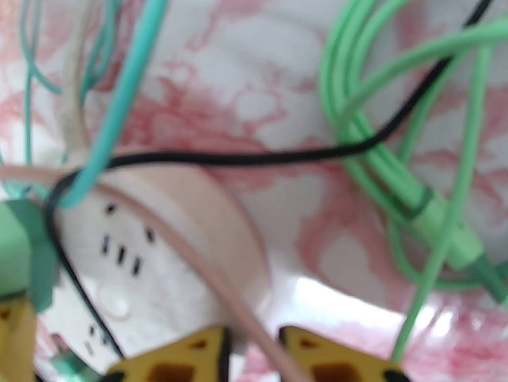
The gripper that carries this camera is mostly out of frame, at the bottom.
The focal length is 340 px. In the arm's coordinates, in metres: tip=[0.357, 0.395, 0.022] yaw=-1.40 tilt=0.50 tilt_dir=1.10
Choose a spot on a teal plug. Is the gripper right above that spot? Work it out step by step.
Teal plug: pixel (3, 249)
Where the gripper would land: (291, 303)
Gap right in the image: about -0.066 m
Gap up in the image: about 0.031 m
Image right, in the arm's axes = (cos(yaw), sin(yaw)) = (cos(-1.40), sin(-1.40)) = (0.170, -0.985)
Image up, in the arm's axes = (-sin(yaw), cos(yaw)) = (0.985, 0.170)
Move = gap right * image right + gap up * image up = -0.066 * (0.170, -0.985) + 0.031 * (0.985, 0.170) = (0.019, 0.070) m
Target = tip + move = (0.357, 0.395) + (0.019, 0.070) = (0.376, 0.465) m
Length of the move = sqrt(0.019^2 + 0.070^2) = 0.073 m
Lined up (within 0.02 m)? 0.073 >= 0.02, so no
